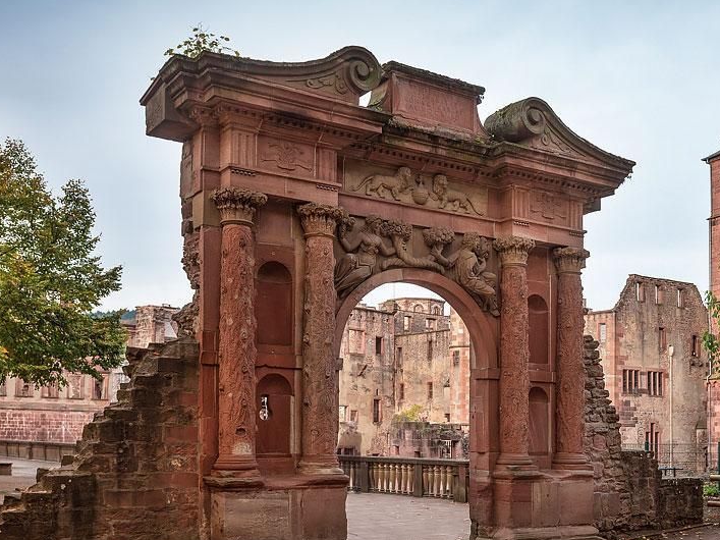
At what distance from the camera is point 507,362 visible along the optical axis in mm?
13044

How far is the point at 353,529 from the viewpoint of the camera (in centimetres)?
1475

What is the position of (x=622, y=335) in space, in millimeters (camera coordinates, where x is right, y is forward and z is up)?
(12719, 46042, -3177)

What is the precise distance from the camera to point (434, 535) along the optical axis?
14.1m

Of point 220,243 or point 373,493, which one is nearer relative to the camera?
point 220,243

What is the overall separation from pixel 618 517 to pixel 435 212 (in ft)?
17.8

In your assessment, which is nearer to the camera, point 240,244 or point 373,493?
point 240,244

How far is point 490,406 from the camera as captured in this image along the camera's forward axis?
13.1m

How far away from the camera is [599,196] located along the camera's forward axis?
1452cm

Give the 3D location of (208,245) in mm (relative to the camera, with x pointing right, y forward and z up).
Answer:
(-1730, 11112, 284)

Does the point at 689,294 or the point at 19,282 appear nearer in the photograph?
the point at 19,282

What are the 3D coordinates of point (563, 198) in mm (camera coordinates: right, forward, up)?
(3001, 14091, 1059)

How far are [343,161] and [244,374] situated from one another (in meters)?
3.13

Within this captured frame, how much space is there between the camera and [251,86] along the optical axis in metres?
11.0

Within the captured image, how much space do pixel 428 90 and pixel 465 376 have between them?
4106 cm

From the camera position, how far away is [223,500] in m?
10.6

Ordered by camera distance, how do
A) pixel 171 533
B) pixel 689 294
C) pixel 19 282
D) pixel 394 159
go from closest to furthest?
1. pixel 171 533
2. pixel 394 159
3. pixel 19 282
4. pixel 689 294

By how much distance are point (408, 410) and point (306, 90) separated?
44.4m

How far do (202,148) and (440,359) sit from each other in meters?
44.0

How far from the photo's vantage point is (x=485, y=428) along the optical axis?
1311 cm

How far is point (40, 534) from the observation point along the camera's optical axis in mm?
9794

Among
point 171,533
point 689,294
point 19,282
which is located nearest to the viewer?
point 171,533

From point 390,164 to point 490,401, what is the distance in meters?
3.51
